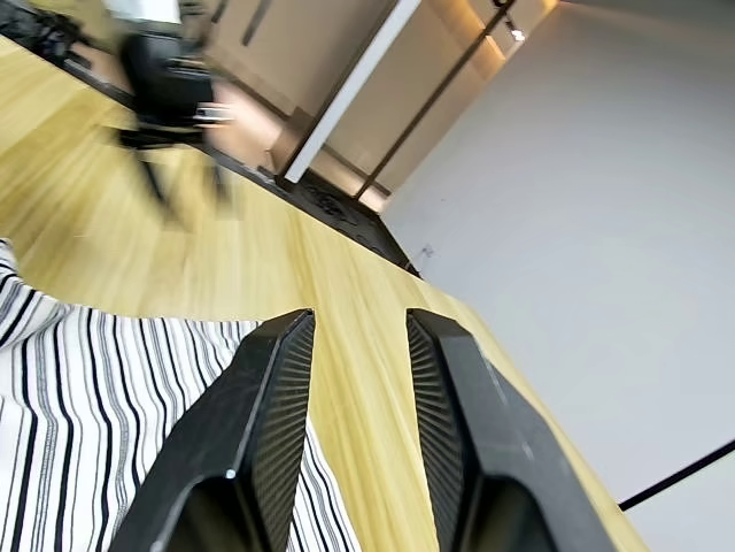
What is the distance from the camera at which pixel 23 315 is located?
22.0 cm

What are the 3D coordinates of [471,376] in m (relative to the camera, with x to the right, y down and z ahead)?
(0.019, 0.015, 0.064)

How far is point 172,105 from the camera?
255mm

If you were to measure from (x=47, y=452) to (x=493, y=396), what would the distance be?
242 millimetres

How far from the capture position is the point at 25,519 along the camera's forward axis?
16.2 cm

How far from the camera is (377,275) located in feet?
2.458

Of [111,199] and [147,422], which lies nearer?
[147,422]

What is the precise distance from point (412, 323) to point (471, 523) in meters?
0.045

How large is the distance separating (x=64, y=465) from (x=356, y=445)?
0.232m

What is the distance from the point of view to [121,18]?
24.1 cm

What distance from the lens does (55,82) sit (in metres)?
0.437

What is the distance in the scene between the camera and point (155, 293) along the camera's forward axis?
0.320 meters

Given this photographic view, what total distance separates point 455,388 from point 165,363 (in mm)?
278

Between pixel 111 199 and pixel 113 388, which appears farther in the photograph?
pixel 111 199

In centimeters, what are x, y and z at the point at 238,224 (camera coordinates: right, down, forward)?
(-18.6, -10.3, 50.8)

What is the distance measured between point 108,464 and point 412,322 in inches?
8.59

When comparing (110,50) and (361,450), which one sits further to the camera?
(361,450)

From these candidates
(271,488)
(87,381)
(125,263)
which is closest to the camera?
(271,488)

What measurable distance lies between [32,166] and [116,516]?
32.9cm

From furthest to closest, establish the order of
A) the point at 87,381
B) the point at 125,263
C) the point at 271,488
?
the point at 125,263
the point at 87,381
the point at 271,488

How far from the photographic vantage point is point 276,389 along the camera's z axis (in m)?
0.065

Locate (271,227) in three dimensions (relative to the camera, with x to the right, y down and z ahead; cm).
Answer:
(-15.6, -11.3, 57.5)

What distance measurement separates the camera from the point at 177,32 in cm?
25.7
